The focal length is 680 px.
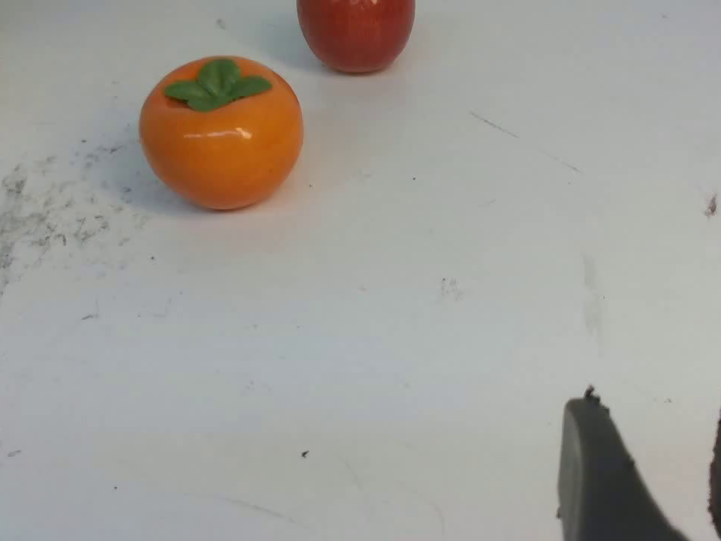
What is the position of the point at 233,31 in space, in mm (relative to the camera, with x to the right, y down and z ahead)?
(-100, -190, 554)

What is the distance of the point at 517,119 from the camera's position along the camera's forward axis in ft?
1.404

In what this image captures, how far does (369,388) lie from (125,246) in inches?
6.24

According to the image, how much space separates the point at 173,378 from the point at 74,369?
4.4 centimetres

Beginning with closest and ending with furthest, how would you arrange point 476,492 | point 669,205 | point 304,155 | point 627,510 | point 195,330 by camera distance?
1. point 627,510
2. point 476,492
3. point 195,330
4. point 669,205
5. point 304,155

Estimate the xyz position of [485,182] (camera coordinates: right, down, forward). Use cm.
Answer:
(7.0, -5.0, 38.0)

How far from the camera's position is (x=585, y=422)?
0.319 ft

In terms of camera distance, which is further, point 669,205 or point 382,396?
point 669,205

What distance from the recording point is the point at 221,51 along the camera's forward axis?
0.526m

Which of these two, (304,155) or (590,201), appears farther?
(304,155)

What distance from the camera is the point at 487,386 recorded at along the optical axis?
0.897 feet

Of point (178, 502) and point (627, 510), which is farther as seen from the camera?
point (178, 502)

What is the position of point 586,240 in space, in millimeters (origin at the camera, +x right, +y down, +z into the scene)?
(113, -15, 336)

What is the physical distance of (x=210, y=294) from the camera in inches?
12.80

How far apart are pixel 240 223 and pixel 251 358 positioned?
0.096 m

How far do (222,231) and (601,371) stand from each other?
20.1 centimetres

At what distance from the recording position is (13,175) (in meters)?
0.412

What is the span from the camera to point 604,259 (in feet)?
1.068

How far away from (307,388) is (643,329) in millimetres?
147

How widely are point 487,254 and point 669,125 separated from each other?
0.559ft

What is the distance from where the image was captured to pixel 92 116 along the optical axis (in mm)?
460

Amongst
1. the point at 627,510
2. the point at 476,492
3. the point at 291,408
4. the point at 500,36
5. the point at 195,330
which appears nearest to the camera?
the point at 627,510

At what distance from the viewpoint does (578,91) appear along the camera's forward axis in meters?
0.451
